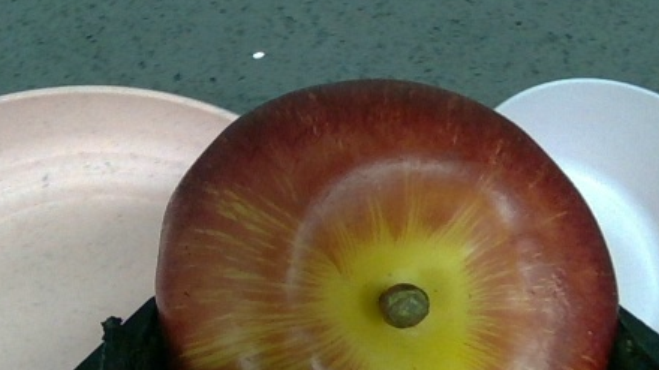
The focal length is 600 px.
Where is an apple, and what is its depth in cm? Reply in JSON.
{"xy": [387, 298], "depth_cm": 8.2}
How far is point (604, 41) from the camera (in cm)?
28.5
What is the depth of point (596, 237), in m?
0.090
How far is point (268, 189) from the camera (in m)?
0.085
